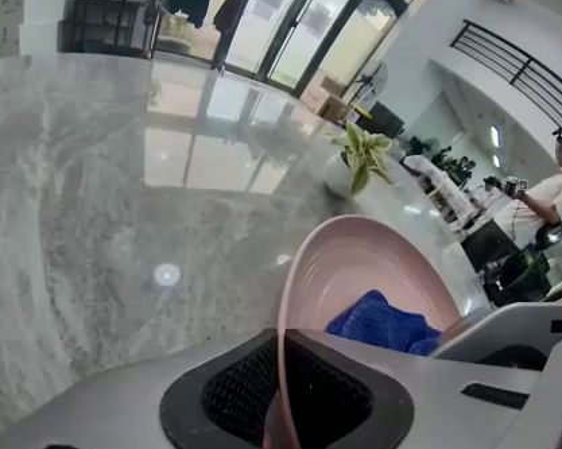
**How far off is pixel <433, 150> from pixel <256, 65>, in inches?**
My estimate is 216.2in.

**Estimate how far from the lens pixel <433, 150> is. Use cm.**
I'd estimate 516.2cm.

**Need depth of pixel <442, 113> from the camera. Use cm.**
450.8cm, roughly.

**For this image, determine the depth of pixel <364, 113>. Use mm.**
It's 3162mm away.

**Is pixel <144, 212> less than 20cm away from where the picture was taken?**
Yes.

